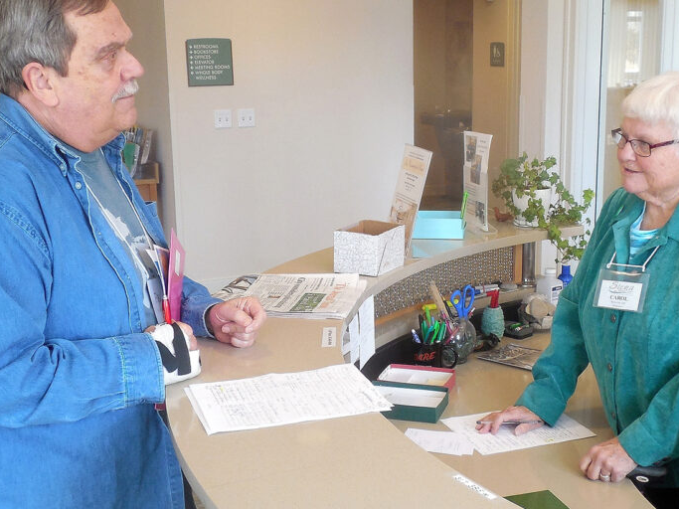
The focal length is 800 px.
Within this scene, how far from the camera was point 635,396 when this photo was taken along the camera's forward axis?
173 centimetres

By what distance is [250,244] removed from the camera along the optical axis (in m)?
5.70

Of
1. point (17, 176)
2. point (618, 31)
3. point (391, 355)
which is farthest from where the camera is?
point (618, 31)

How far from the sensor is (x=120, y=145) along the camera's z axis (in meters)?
1.72

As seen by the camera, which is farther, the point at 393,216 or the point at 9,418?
the point at 393,216

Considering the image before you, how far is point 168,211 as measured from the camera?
5602mm

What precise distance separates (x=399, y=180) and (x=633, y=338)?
3.68 ft

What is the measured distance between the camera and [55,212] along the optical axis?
1312mm

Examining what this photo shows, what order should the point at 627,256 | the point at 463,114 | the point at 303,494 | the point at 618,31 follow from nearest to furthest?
the point at 303,494
the point at 627,256
the point at 618,31
the point at 463,114

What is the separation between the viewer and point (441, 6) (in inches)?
308

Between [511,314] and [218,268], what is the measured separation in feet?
10.5

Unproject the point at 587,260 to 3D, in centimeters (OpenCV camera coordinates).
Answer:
(59, 2, 190)

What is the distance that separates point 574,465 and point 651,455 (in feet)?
0.63

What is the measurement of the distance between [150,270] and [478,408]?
1.01 meters

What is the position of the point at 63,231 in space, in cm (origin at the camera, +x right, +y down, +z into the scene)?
(-45, -4, 131)

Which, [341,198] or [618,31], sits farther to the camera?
[341,198]

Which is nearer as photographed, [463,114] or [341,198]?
[341,198]

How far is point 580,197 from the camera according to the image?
4.90 metres

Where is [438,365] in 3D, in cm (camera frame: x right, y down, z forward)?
(30, 34, 242)

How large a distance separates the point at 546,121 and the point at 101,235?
12.9 feet

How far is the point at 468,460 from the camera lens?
5.84 ft

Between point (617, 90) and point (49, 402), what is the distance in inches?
172

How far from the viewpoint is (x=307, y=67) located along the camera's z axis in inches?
221
